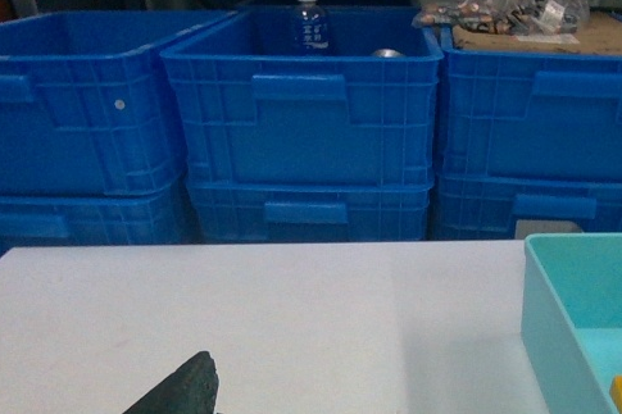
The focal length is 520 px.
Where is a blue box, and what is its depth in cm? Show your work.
Position in the image: (271, 117)
Edges: (177, 96), (434, 98)
Size in pixels = √((434 - 177)² + (98 - 96)²) = 257 px
Real size ≈ 29.2 cm
Distance from the camera = focal length × real size / size in pixels = 520 × 29.2 / 257 = 59.1 cm
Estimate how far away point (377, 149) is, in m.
0.621
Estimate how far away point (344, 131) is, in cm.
60.7
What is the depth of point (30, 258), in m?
0.591
